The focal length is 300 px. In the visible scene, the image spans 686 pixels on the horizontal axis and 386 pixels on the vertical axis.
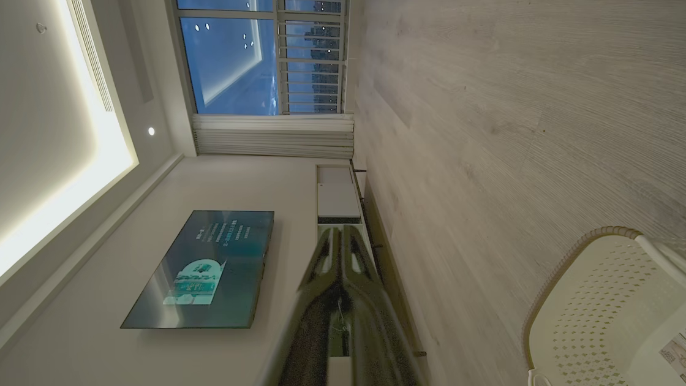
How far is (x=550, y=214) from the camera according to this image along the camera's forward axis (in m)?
0.664

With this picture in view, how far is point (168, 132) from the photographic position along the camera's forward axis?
371.5cm

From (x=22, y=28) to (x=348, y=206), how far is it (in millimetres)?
2874

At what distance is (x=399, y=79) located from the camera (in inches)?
73.93

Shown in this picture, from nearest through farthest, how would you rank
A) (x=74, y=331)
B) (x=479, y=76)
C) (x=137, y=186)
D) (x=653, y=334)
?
(x=653, y=334), (x=479, y=76), (x=74, y=331), (x=137, y=186)

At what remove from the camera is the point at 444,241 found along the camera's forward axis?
1.224 meters

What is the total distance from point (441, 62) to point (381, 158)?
3.930 feet

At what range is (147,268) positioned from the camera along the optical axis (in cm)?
215.0

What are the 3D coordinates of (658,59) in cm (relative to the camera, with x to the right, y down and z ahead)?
(46.6, -19.8, 43.2)

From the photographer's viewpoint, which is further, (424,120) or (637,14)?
(424,120)

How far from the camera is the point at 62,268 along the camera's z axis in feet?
7.150

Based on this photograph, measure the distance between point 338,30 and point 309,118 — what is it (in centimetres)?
112.7

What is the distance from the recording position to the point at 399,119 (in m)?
1.874

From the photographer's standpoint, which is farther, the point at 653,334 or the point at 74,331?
the point at 74,331

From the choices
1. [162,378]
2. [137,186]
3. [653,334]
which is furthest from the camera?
[137,186]

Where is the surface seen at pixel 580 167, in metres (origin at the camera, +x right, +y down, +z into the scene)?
(0.459, -0.049, 0.584)

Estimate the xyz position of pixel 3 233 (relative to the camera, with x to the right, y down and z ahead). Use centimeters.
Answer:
(-212.8, 25.2, 180.3)

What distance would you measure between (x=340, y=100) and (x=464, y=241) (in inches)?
129.95

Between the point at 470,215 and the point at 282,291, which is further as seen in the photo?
the point at 282,291

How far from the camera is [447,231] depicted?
3.931 feet

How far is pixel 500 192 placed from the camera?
0.848 m

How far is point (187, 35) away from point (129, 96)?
1104 millimetres

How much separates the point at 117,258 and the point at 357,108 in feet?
9.103
